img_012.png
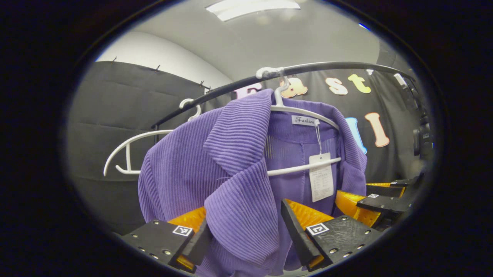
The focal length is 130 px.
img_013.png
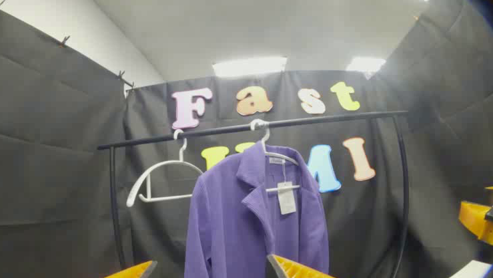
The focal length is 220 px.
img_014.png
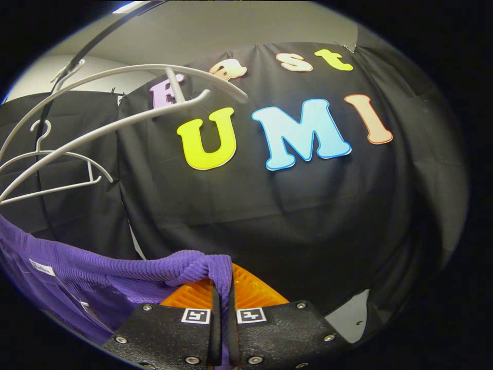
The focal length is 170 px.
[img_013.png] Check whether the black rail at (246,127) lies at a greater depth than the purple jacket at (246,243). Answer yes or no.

Yes.

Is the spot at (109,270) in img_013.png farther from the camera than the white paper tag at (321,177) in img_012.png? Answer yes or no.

Yes.

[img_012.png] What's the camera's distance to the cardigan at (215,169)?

124 mm.

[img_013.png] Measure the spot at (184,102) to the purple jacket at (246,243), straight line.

1179 mm.

